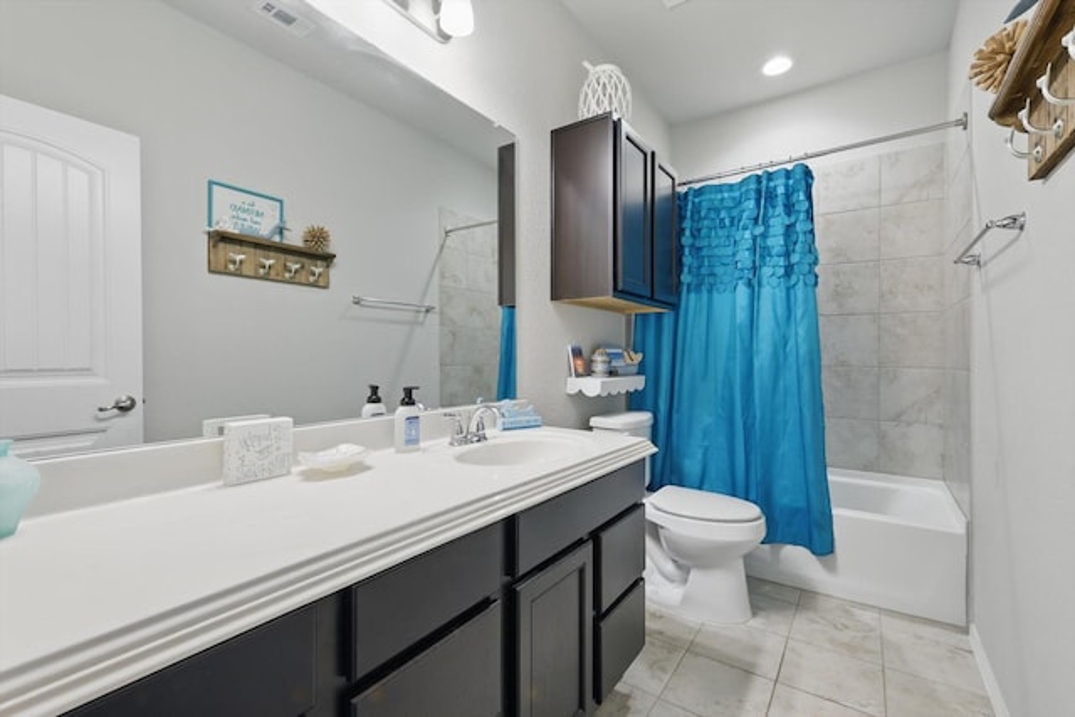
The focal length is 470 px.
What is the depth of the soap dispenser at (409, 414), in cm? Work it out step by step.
Opposite edges: (408, 385), (407, 451)
Real size ~ 17.8 cm
Size in the image = sqrt((408 - 407)**2 + (451 - 385)**2) = 66 px
Distance from the camera = focal length * real size / size in the image = 470 * 17.8 / 66 = 126.8 cm
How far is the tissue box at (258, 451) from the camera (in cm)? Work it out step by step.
Opposite edges: (222, 451), (293, 451)
Real size ~ 14.7 cm
Size in the image = 293 - 222 = 71 px
Distance from the camera = focal length * real size / size in the image = 470 * 14.7 / 71 = 97.3 cm
